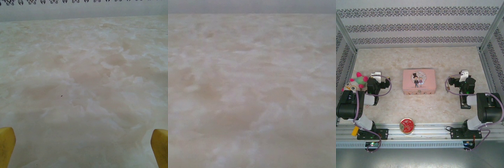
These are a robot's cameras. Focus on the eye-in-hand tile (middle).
distance camera the point at (326, 22)
Measure in inches.
Answer: 15.9 inches
I'd like to know which is nearer the camera: the point at (295, 53) or the point at (266, 131).
Answer: the point at (266, 131)
What is the direct line distance between the point at (326, 22) and the point at (295, 53), in inches?
Answer: 4.4 inches
